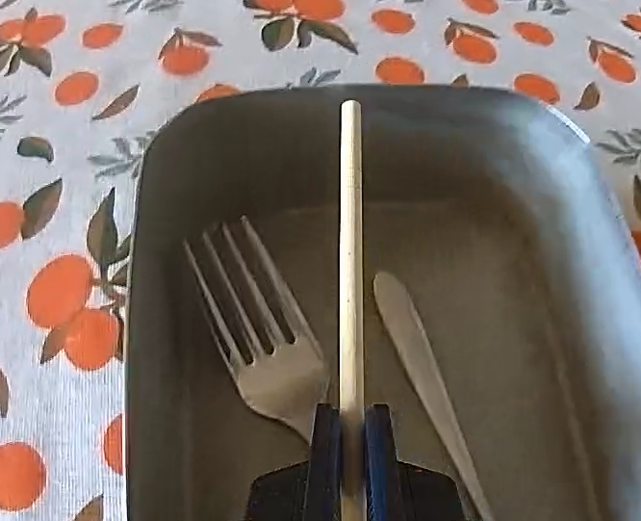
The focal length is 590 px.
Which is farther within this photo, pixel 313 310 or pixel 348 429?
pixel 313 310

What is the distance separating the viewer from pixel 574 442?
160 millimetres

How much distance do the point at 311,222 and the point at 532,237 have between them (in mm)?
75

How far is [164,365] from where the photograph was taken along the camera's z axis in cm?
14.3

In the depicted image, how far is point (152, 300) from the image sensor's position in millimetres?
139

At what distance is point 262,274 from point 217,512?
6.9 cm

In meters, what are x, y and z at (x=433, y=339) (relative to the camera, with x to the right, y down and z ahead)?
(0.034, 0.024, 0.178)

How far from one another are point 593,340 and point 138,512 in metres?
0.13

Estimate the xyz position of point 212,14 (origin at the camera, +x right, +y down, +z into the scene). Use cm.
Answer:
(-5.3, -11.8, 26.5)

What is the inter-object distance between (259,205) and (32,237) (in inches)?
3.38

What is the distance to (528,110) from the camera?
0.532ft

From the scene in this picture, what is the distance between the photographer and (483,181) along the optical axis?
19.1cm

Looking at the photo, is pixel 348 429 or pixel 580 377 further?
pixel 580 377

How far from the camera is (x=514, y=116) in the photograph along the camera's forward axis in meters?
0.17

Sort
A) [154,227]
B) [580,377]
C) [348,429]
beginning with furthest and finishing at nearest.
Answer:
[580,377]
[154,227]
[348,429]

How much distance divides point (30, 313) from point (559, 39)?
0.27m

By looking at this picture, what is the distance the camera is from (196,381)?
16.7 centimetres

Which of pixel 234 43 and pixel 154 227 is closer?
pixel 154 227

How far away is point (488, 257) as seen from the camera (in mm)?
194

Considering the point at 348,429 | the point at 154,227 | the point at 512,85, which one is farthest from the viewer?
the point at 512,85

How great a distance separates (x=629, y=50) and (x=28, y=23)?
31.6 centimetres

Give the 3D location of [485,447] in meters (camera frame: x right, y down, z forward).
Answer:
(0.047, 0.054, 0.160)

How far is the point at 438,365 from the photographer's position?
17.3cm
